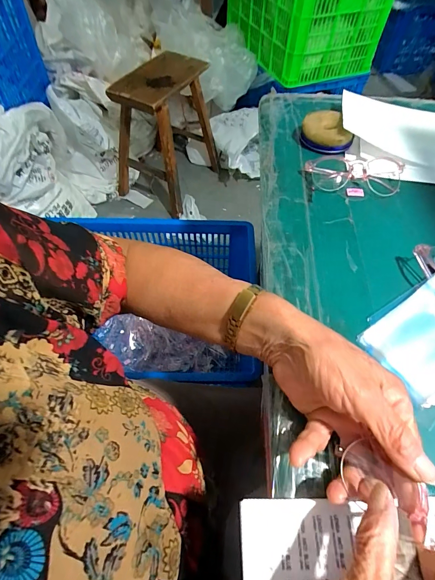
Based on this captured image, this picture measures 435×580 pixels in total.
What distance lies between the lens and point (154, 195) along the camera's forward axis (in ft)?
4.869

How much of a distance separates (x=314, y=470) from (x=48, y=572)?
18.1cm

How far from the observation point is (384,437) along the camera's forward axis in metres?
0.196

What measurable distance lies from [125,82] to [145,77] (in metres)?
0.077

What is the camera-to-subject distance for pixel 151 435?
0.279m

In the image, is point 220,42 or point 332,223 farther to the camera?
point 220,42

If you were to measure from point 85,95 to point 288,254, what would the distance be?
1314 millimetres

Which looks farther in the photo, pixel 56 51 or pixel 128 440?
pixel 56 51

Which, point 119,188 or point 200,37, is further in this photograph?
point 119,188

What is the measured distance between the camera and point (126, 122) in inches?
49.84

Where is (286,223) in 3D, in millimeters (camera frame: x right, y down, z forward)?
(81, -78, 375)

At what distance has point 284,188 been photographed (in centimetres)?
40.6

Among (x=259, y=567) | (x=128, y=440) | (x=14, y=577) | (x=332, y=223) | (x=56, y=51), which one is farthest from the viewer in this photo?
(x=56, y=51)

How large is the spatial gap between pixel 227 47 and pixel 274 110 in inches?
35.08

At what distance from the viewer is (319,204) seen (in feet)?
1.305

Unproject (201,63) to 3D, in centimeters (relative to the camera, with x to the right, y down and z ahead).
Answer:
(-6.0, -87.2, 122.8)

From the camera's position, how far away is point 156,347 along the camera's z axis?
1038 mm

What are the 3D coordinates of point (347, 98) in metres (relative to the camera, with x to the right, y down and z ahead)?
(0.202, -0.296, 0.491)

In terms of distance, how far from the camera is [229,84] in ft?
4.323

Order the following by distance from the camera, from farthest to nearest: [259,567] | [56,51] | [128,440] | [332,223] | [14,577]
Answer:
1. [56,51]
2. [332,223]
3. [128,440]
4. [259,567]
5. [14,577]

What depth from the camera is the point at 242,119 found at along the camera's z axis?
1388 mm

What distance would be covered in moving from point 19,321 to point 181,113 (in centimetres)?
157.3

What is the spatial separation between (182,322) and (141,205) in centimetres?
128.0
